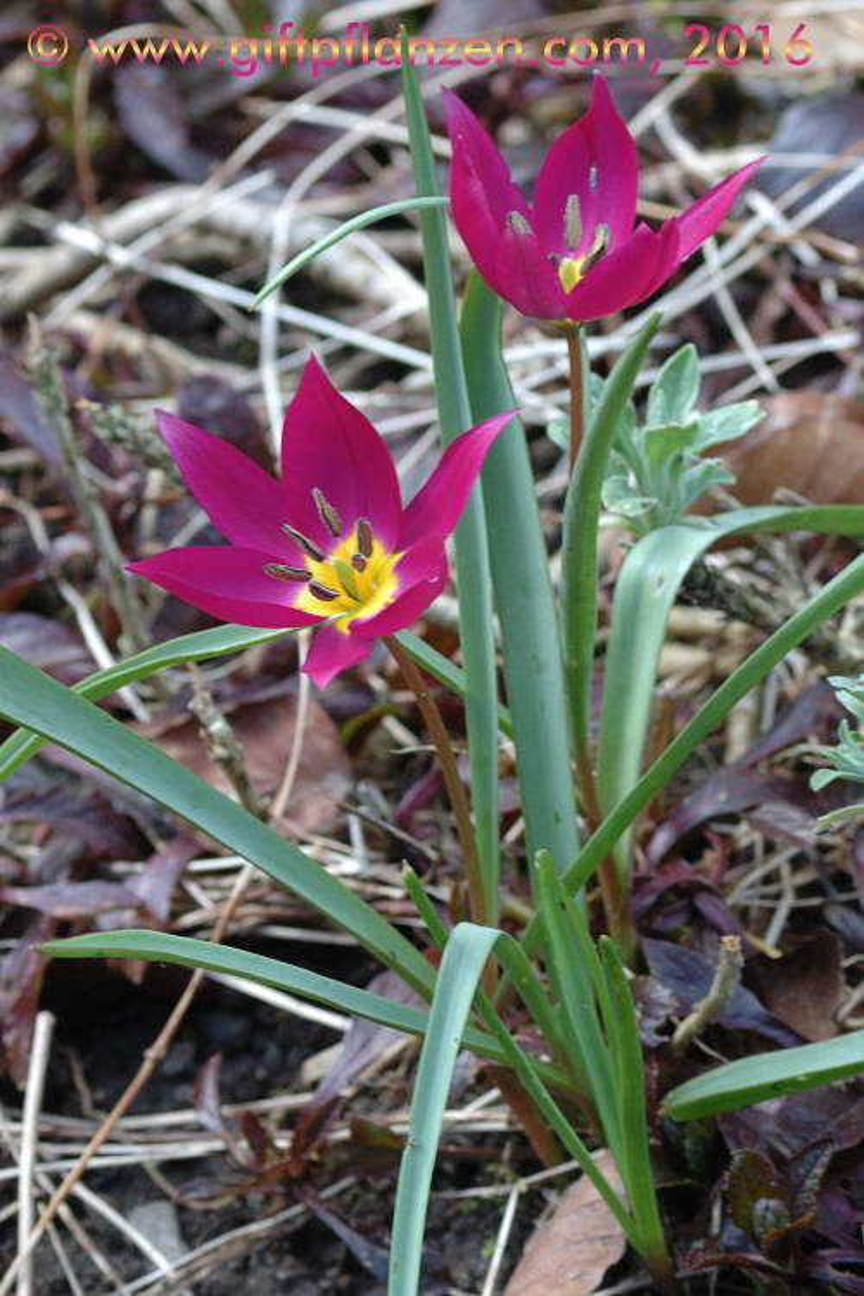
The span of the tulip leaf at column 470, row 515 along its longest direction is 16.9cm.
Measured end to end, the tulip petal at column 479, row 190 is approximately 3.8cm.
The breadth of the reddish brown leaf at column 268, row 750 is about 2.9cm.
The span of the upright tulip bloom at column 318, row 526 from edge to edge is 6.2cm.
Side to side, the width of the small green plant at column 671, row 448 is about 4.2cm.
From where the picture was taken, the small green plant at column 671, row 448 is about 42.3cm away.
